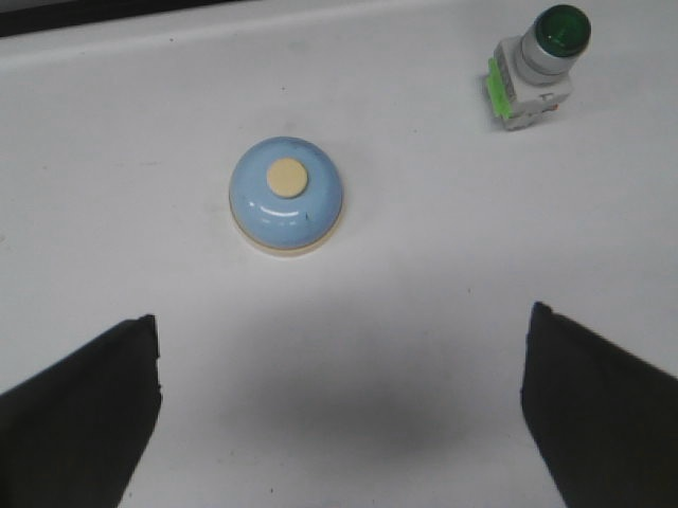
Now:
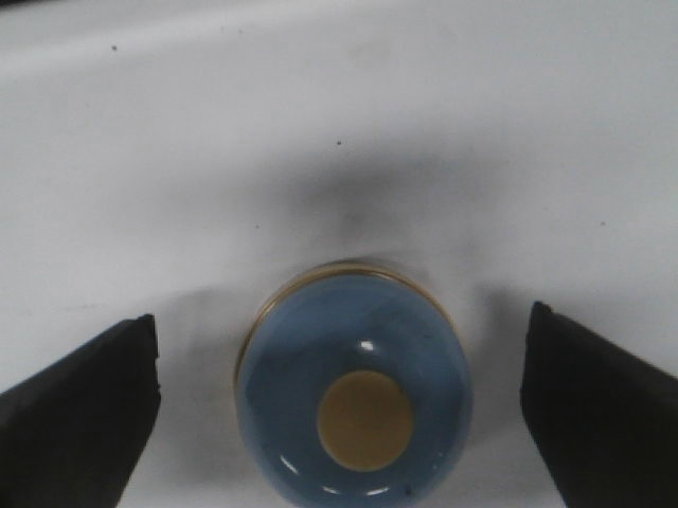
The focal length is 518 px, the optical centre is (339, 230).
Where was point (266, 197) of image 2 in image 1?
[245, 111]
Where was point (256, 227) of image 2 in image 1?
[240, 125]
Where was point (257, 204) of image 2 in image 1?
[241, 115]
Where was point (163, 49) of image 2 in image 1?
[196, 40]
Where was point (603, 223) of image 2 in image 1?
[418, 129]
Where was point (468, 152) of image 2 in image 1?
[350, 94]
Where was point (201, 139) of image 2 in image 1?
[213, 83]
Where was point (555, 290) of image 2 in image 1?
[393, 160]
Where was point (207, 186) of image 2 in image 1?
[215, 105]
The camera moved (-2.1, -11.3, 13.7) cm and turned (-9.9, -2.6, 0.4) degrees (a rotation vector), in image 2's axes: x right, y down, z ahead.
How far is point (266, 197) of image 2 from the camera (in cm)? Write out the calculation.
Match in image 1: (245, 111)
Lens distortion: small
Without the rotation = (245, 111) rotated by (9.9, 2.6, -0.4) degrees = (263, 14)
Parallax in y = 14 - 197 = -183 px
Pixels from centre = 14 - 230 = -216 px
Depth = (focal length * move down - pixels from centre * move ahead) / parallax = (518 * (-11.3) - (-216) * 13.7) / (-183) = (-5853.4 - (-2959.2)) / (-183) = -2894.2 / (-183) = 15.8 cm
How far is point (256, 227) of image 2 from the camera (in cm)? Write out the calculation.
Match in image 1: (240, 125)
Lens distortion: small
Without the rotation = (240, 125) rotated by (9.9, 2.6, -0.4) degrees = (259, 29)
Parallax in y = 29 - 227 = -198 px
Pixels from centre = 29 - 230 = -201 px
Depth = (focal length * move down - pixels from centre * move ahead) / parallax = (518 * (-11.3) - (-201) * 13.7) / (-198) = (-5853.4 - (-2753.7)) / (-198) = -3099.7 / (-198) = 15.7 cm
